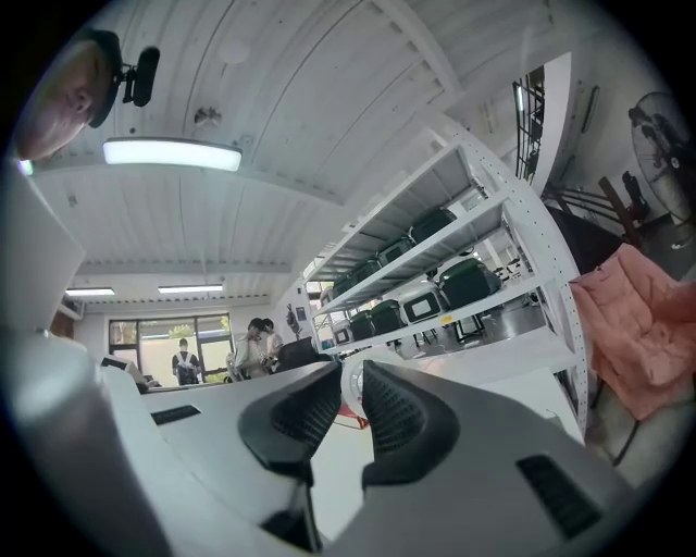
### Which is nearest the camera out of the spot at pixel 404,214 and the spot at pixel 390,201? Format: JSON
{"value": "spot at pixel 390,201"}

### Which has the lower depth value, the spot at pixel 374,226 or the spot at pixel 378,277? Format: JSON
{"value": "spot at pixel 378,277"}

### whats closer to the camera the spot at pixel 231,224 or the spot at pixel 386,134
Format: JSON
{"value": "spot at pixel 386,134"}

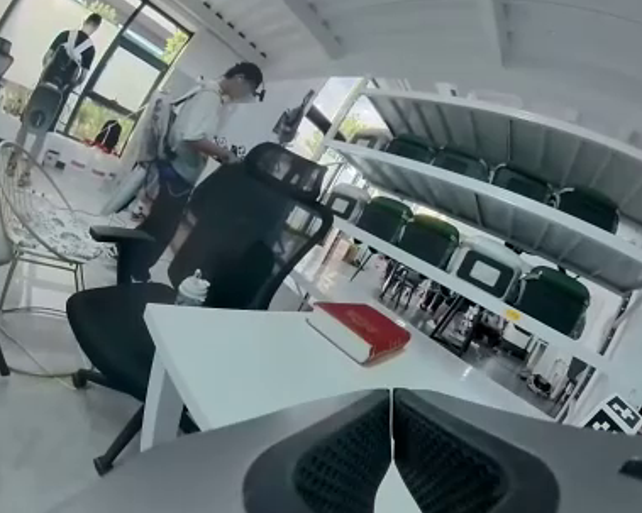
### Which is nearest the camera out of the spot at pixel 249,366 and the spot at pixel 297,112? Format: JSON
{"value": "spot at pixel 249,366"}

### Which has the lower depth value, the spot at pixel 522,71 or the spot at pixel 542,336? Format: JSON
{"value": "spot at pixel 542,336"}

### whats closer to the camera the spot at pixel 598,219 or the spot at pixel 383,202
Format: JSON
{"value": "spot at pixel 598,219"}

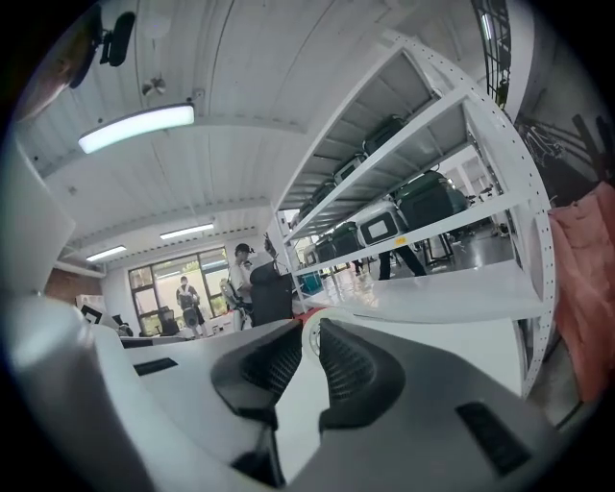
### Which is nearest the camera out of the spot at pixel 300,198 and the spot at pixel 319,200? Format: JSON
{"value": "spot at pixel 319,200"}

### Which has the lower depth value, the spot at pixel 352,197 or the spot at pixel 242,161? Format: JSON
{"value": "spot at pixel 352,197"}

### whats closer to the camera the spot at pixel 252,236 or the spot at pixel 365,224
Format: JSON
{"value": "spot at pixel 365,224"}

